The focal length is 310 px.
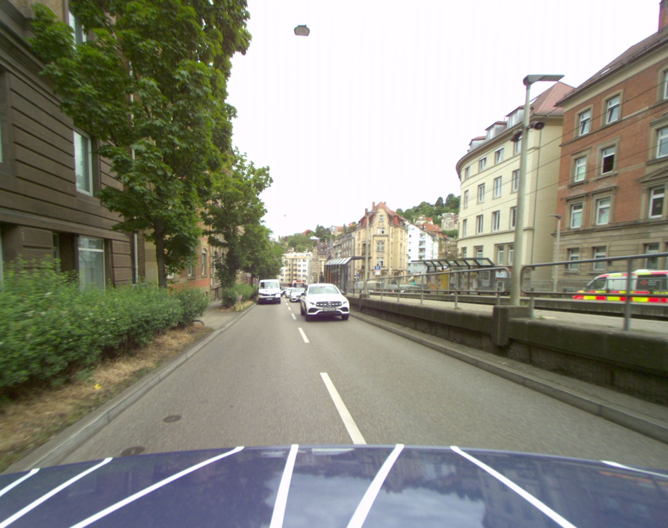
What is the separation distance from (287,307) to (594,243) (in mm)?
22729

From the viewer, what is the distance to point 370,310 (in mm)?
13782

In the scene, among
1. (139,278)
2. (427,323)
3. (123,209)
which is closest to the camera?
(123,209)

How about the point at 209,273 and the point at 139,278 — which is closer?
the point at 139,278

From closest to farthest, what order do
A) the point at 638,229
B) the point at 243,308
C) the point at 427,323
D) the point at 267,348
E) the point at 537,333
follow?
1. the point at 537,333
2. the point at 267,348
3. the point at 427,323
4. the point at 243,308
5. the point at 638,229

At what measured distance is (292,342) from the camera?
8807 millimetres

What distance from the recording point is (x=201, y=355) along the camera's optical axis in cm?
717

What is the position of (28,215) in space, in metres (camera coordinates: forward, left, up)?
(6.46, 7.12, 1.14)

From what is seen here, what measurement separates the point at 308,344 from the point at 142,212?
5.49 meters

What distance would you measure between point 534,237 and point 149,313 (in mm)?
33709

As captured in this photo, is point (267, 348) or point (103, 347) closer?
point (103, 347)

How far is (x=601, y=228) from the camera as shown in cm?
2465

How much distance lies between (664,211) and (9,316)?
96.2 ft

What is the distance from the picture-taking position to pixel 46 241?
6842 mm

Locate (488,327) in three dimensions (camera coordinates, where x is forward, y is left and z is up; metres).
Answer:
(6.10, -2.79, -1.20)

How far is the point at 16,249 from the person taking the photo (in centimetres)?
601

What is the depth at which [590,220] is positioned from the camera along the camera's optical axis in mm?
25673

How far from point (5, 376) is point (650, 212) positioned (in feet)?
98.5

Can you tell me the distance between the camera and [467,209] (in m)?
41.0

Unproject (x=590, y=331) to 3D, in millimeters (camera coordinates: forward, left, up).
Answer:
(5336, -3916, -1086)

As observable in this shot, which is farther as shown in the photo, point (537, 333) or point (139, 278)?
point (139, 278)

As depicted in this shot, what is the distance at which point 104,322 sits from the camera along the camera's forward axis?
3.98m

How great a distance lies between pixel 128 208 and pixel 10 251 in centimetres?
303
